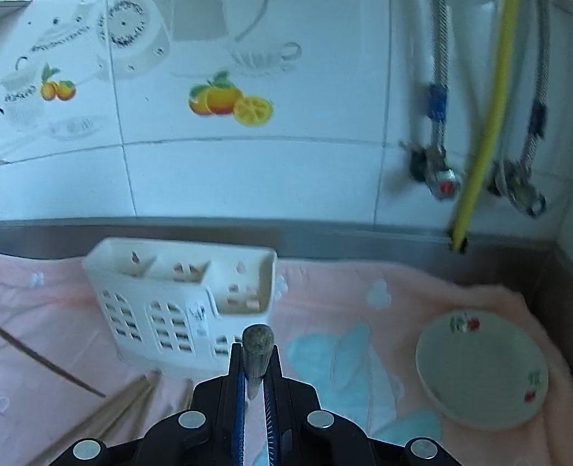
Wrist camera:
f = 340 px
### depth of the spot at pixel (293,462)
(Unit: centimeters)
6.3

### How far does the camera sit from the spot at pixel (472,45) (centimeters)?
31.1

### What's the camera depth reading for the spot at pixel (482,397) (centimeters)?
31.1

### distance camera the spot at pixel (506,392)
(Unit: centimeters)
30.8

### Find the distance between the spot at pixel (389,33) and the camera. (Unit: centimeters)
32.0

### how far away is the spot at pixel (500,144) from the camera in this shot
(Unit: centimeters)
34.8

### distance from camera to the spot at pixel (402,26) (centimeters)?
31.3

